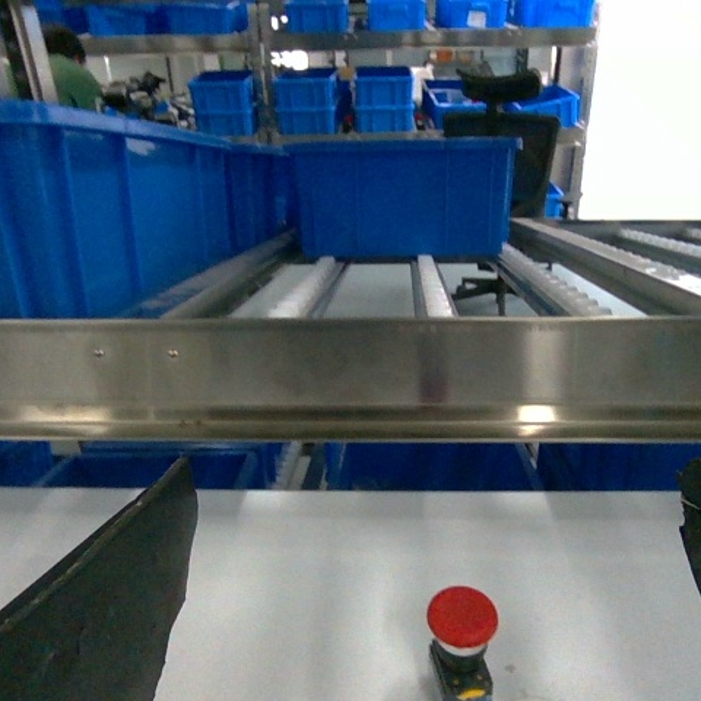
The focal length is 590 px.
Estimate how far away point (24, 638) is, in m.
0.065
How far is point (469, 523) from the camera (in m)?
0.482
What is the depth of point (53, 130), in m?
0.418
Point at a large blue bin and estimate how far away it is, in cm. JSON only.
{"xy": [50, 212], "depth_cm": 43.2}
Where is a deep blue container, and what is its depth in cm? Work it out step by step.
Pixel: (425, 196)
Edge pixels: (299, 199), (511, 196)
Apparent size = sqrt((511 - 299)**2 + (199 - 196)**2) = 212 px
Real size ~ 31.7 cm
Depth = focal length * real size / apparent size = 590 * 31.7 / 212 = 88.2 cm
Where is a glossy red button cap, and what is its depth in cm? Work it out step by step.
Pixel: (462, 612)
Edge pixels: (427, 617), (497, 617)
Apparent size = 497 - 427 = 70 px
Real size ~ 3.7 cm
Depth = focal length * real size / apparent size = 590 * 3.7 / 70 = 31.2 cm
